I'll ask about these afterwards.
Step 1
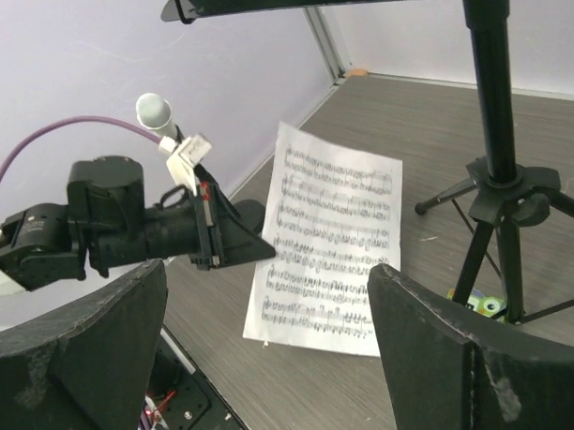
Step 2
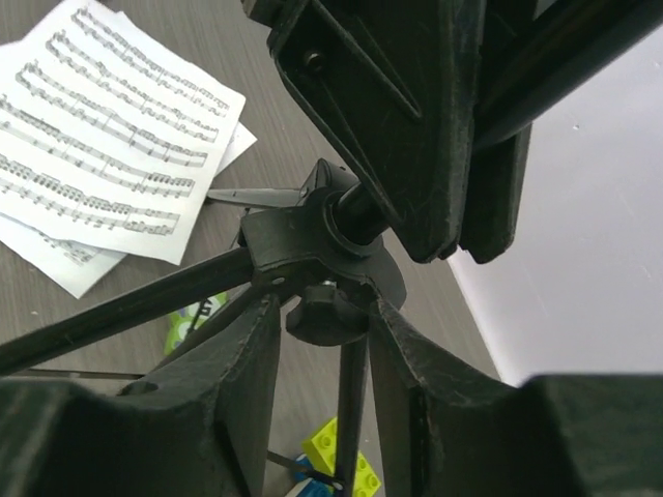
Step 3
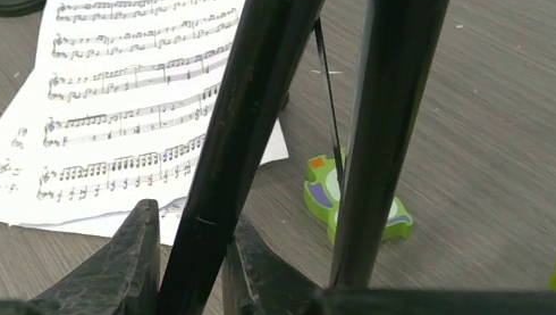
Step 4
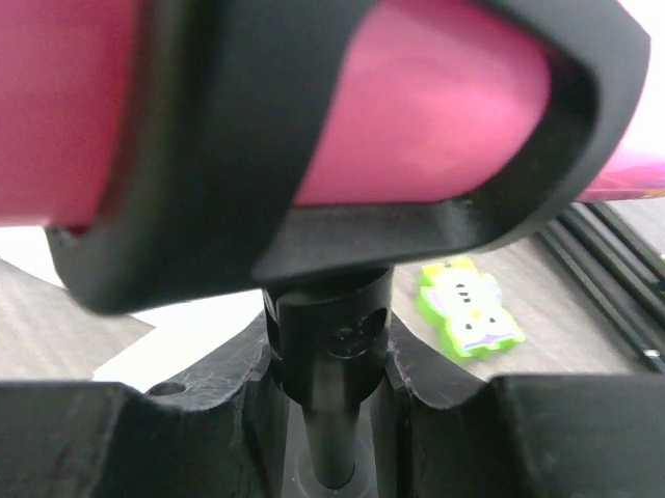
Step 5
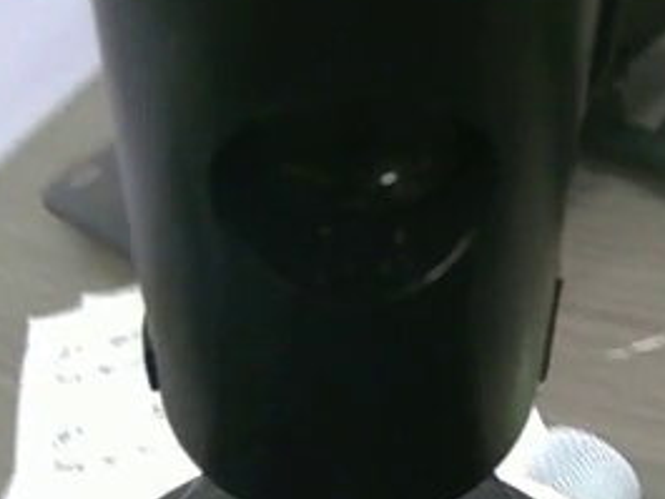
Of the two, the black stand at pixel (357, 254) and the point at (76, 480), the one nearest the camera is the black stand at pixel (357, 254).
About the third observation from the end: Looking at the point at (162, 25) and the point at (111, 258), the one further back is the point at (162, 25).
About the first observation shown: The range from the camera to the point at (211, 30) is 814 millimetres.
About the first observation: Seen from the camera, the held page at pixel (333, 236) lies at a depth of 555 millimetres.
